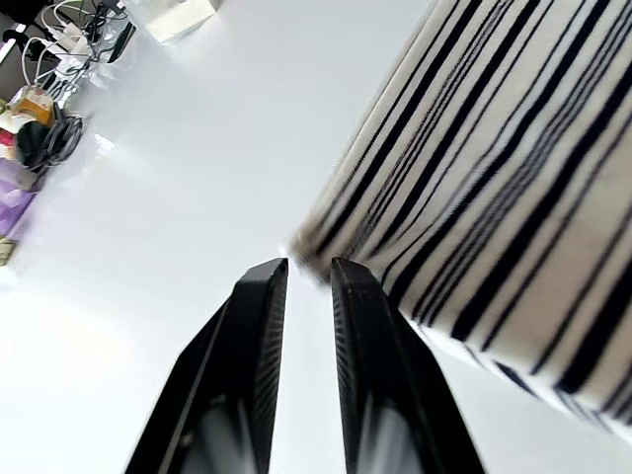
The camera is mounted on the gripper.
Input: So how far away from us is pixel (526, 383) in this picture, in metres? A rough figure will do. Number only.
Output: 0.08
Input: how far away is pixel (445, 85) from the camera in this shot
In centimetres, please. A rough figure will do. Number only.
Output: 13
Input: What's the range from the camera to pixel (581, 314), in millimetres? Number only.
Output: 76
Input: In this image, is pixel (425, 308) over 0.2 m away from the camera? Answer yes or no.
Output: No
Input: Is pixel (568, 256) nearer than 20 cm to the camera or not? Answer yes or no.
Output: Yes
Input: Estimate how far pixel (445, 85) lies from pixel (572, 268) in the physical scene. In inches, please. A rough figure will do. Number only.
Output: 4
